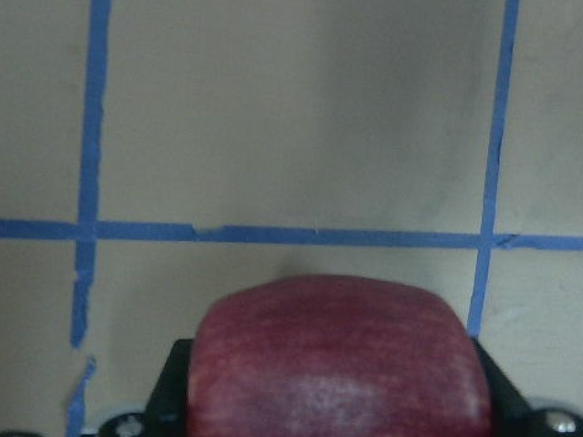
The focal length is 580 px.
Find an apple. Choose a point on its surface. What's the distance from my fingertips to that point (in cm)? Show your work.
Where the fingertips would meet: at (324, 370), depth ≈ 15.9 cm
Apple: at (340, 405), depth ≈ 11.3 cm
Forward = object depth - fingertip depth = 11.3 - 15.9 = -4.6 cm
Right of the fingertips ≈ 0.0 cm
Down from the fingertips ≈ -0.5 cm
Distance = √(forward² + right² + down²) = √((-4.6)² + 0.0² + (-0.5)²) = 4.6 cm
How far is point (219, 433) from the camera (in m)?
0.113
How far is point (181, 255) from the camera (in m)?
0.315
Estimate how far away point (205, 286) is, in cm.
32.1
